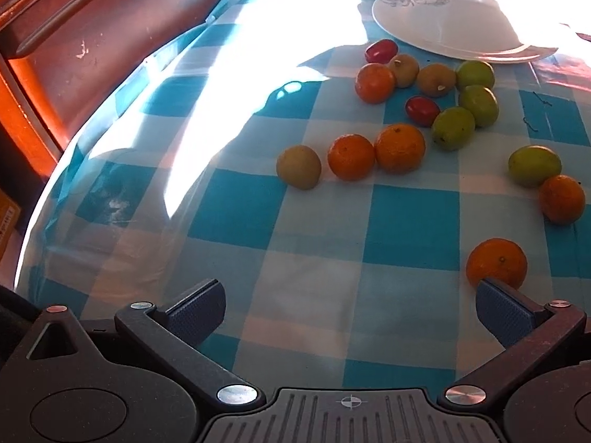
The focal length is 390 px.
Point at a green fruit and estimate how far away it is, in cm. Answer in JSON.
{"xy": [533, 165], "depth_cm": 23.0}
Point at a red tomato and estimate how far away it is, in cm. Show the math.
Position in the image: (382, 52)
Endpoints: (365, 51), (398, 51)
Apparent span = 398 - 365 = 33 px
True span ~ 2.9 cm
Depth = focal length * true span / apparent span = 390 * 2.9 / 33 = 34.3 cm
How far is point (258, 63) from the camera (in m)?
0.347
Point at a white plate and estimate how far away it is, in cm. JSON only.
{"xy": [449, 19], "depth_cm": 38.3}
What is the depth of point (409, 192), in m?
0.246
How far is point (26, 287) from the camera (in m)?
0.205
